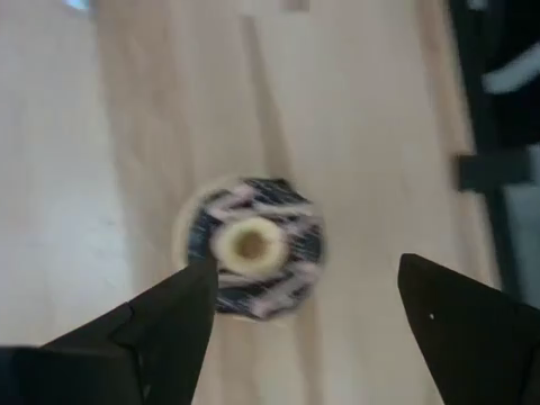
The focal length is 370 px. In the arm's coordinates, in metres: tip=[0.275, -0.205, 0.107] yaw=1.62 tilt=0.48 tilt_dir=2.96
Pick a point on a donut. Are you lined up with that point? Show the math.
Donut: at (249, 224)
Where the gripper would land: (279, 260)
Offset right in the image ~ -0.017 m
Offset up in the image ~ 0.020 m
Image right, in the arm's axes = (cos(yaw), sin(yaw)) = (cos(1.62), sin(1.62)) = (-0.049, 0.999)
Image up, in the arm's axes = (-sin(yaw), cos(yaw)) = (-0.999, -0.049)
Move = offset right * image right + offset up * image up = -0.017 * (-0.049, 0.999) + 0.020 * (-0.999, -0.049) = (-0.019, -0.018) m
Goal = tip + move = (0.275, -0.205) + (-0.019, -0.018) = (0.256, -0.223) m
Length of the move = sqrt((-0.019)**2 + (-0.018)**2) = 0.026 m
Lined up (within 0.02 m)? 0.026 >= 0.02, so no
